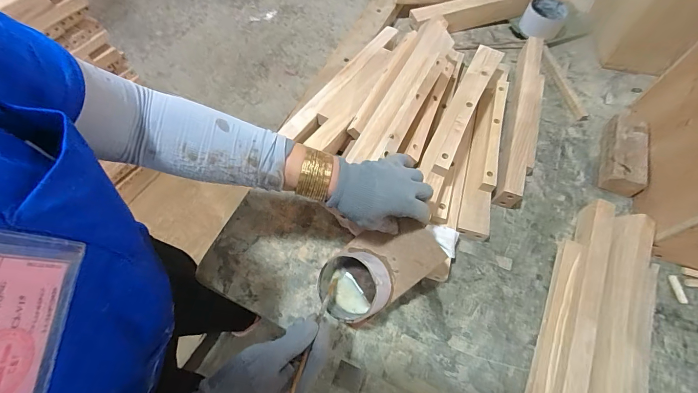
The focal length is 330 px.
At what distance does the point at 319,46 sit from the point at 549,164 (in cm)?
159.8

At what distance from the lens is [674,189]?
490mm

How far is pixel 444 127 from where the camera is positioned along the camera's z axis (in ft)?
1.647

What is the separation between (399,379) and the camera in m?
0.426

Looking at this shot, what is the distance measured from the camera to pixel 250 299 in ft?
1.530

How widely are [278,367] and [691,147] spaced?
0.632 meters

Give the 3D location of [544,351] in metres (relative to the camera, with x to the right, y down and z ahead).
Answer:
(0.251, 0.200, 0.424)

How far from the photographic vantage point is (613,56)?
69.4cm

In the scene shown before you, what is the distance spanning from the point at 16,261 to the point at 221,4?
246.8cm

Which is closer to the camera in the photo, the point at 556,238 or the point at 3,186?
the point at 3,186

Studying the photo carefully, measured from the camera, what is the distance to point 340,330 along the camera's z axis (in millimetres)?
448

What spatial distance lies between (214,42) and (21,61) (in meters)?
1.983

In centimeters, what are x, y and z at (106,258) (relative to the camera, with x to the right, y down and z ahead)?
(-17.0, 4.4, 23.0)

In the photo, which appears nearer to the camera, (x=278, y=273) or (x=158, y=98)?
(x=158, y=98)

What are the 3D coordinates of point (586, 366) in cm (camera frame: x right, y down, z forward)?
(28.2, 20.2, 39.2)

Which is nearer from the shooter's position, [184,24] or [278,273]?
[278,273]

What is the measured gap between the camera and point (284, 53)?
1.868 metres

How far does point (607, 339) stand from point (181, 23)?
2.433m

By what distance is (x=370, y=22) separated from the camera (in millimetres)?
683

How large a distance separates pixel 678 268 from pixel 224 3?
253.4cm

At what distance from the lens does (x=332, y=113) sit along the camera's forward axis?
503 millimetres

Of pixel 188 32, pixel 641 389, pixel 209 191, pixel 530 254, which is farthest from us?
pixel 188 32

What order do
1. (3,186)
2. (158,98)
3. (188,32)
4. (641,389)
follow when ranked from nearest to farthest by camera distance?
(3,186), (158,98), (641,389), (188,32)
